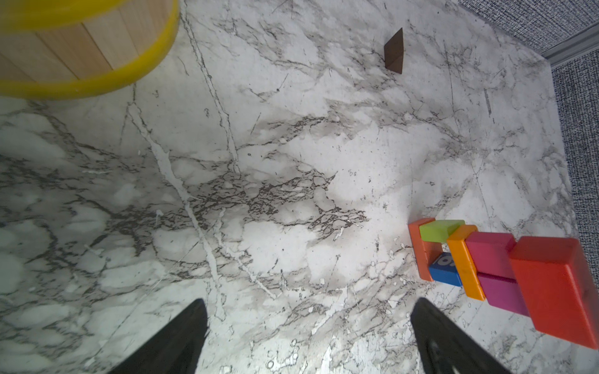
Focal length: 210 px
### Which side of the tower located at (486, 258) is the inner side, facing the dark brown block located at (393, 51), in the image, right or left? Format: JSON
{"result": "left"}

### Suppose a robot must pull the tower located at (486, 258), not push it, so it ends up further off-centre in the image. Which side of the tower located at (486, 258) should the gripper hold, right or left? Format: JSON
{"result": "right"}

